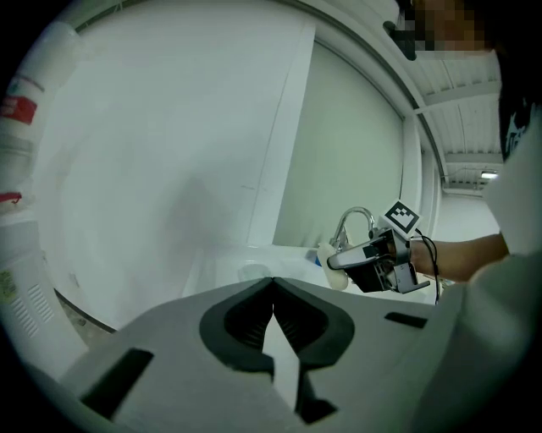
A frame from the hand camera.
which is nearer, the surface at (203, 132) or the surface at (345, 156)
The surface at (203, 132).
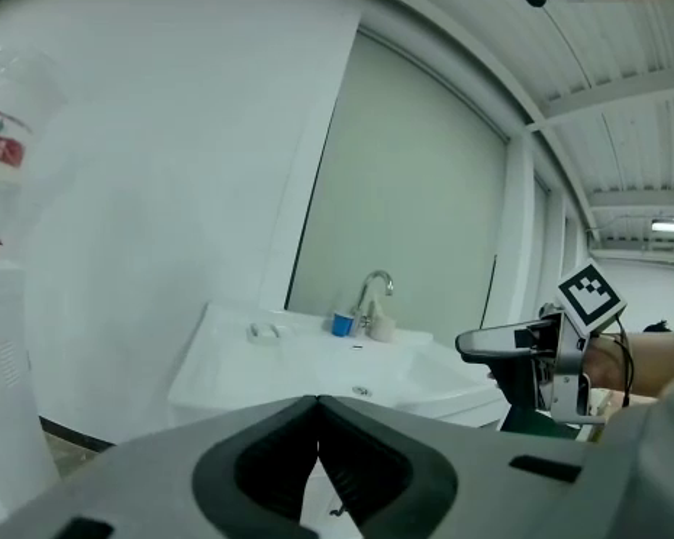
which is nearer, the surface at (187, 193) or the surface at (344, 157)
The surface at (187, 193).
